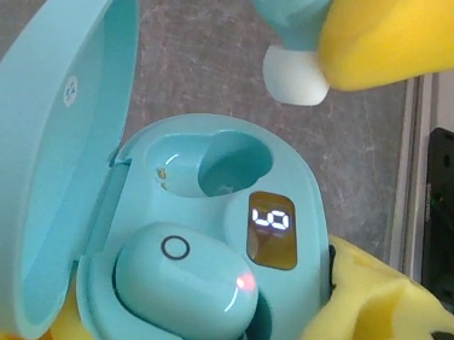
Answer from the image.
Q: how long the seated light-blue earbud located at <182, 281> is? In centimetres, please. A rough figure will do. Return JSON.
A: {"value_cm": 2}
